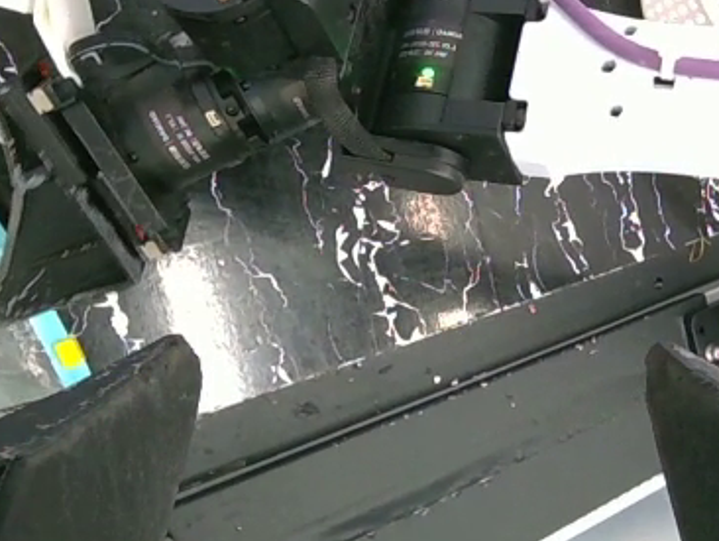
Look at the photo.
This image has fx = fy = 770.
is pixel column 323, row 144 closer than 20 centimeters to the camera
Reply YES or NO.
NO.
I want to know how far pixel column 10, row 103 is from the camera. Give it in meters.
Approximately 0.314 meters.
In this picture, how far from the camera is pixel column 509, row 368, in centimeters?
Depth: 53.5 centimeters.
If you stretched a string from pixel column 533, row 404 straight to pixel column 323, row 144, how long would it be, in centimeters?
That's roughly 23.2 centimeters.
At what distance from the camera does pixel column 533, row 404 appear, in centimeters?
Its depth is about 53.6 centimeters.
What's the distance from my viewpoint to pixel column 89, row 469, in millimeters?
104 millimeters.
